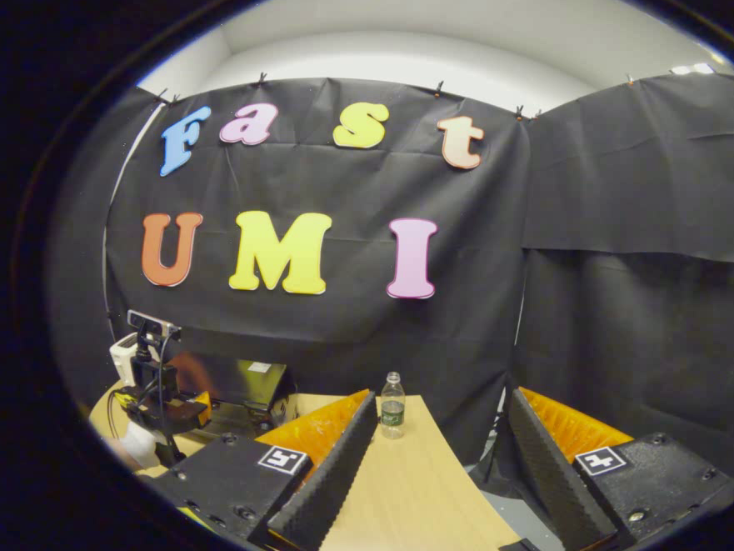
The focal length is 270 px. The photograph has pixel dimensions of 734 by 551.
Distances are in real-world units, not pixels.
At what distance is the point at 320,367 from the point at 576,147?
1.240 m

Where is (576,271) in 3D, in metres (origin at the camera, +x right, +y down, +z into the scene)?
(0.619, -0.024, 0.619)

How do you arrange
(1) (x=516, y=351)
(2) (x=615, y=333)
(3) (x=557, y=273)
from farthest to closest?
1. (1) (x=516, y=351)
2. (3) (x=557, y=273)
3. (2) (x=615, y=333)

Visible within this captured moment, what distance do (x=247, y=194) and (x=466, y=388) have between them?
1186mm

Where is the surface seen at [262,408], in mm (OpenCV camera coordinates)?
(-221, 276, 428)

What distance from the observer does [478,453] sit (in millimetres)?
975

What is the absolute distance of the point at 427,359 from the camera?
915 millimetres

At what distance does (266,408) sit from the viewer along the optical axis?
1.421 ft

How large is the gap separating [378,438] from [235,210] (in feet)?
3.122

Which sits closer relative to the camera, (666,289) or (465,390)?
(666,289)

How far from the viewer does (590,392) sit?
47.2 centimetres

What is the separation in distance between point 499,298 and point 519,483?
1061 mm

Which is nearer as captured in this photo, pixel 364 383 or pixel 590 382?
pixel 590 382

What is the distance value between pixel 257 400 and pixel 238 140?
101.4 cm

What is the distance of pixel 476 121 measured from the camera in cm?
89.9

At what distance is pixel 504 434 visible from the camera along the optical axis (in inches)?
33.61

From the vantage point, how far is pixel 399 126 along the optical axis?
89.6cm

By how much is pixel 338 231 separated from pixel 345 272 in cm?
15.9

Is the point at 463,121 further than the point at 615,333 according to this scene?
Yes

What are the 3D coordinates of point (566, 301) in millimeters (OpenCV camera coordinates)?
(604, 85, 646)

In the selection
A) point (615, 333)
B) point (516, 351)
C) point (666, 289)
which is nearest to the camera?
point (666, 289)

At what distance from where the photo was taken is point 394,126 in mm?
894

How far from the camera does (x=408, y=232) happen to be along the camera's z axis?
2.918ft
